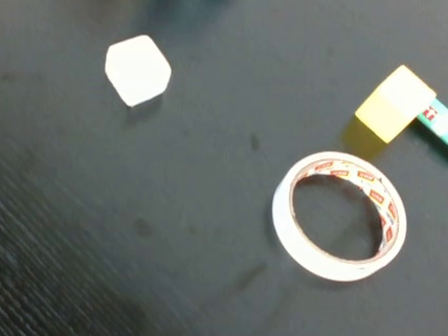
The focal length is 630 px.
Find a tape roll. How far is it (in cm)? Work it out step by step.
Pixel: (338, 164)
Edge pixels: (291, 169), (386, 264)
Size in pixels = sqrt((386 - 291)**2 + (264 - 169)**2) = 134 px
Physical size ~ 9.5 cm
Depth = focal length * physical size / size in pixels = 630 * 9.5 / 134 = 44.7 cm
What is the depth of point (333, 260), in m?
0.439
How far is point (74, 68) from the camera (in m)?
0.481
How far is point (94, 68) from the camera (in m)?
0.485
